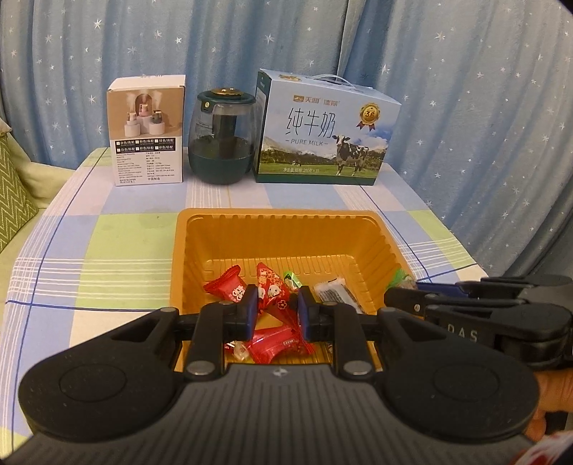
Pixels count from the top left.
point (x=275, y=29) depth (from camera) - 60 cm
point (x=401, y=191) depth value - 60 cm
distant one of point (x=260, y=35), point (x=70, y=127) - Point (x=70, y=127)
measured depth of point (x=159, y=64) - 62 cm
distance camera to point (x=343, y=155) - 52 cm
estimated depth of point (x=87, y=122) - 72 cm
